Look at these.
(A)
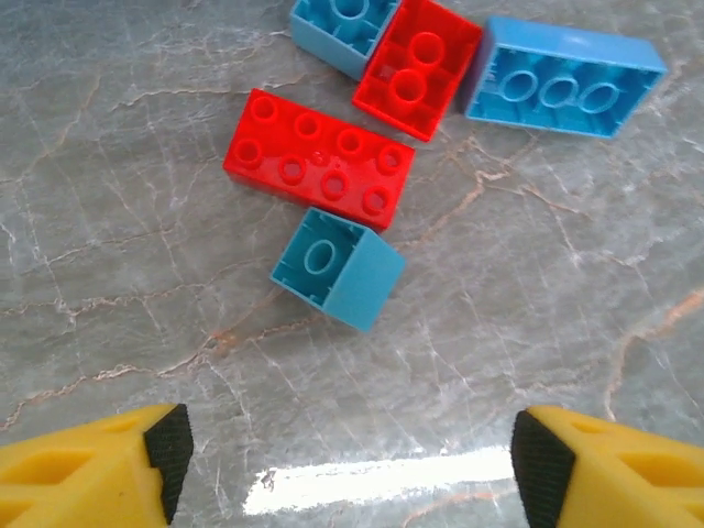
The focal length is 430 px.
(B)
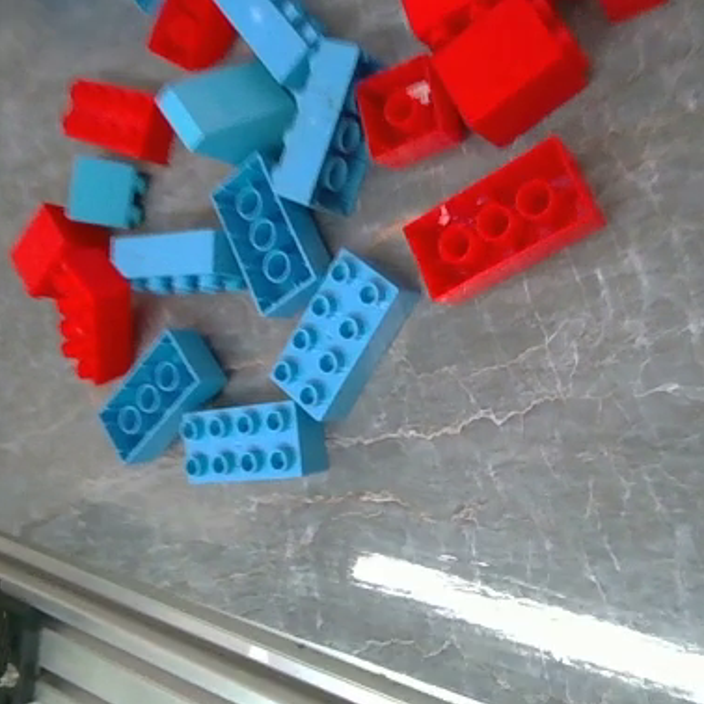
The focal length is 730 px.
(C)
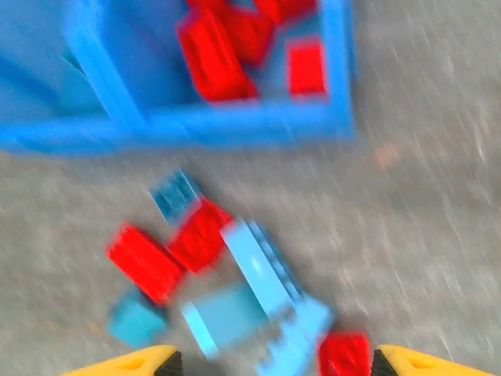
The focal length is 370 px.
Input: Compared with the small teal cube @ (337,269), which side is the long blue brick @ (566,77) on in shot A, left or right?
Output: right
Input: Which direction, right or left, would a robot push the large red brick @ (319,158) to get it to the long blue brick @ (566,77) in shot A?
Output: right
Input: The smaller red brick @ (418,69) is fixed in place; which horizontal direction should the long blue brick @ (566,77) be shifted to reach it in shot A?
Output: left
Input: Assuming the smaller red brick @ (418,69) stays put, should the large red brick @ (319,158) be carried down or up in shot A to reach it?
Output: up
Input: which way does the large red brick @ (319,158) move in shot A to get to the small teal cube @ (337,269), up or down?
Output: down
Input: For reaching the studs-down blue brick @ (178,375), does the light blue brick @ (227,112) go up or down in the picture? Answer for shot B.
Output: down
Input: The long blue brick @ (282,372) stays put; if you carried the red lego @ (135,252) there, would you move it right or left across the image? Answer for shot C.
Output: right
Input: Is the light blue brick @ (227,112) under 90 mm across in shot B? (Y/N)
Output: Y
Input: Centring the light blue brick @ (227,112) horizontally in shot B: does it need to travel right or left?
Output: right
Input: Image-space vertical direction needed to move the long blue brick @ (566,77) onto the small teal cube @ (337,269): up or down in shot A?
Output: down
